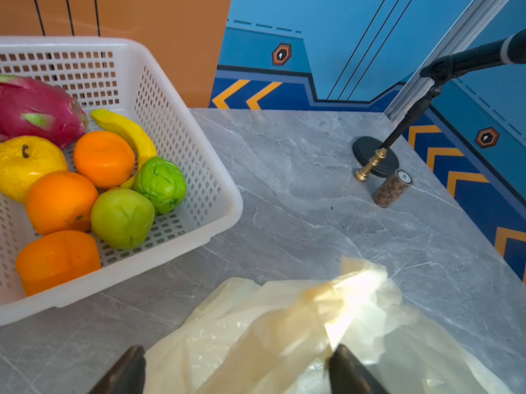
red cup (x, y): red cup not visible
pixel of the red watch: red watch not visible
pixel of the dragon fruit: column 27, row 106
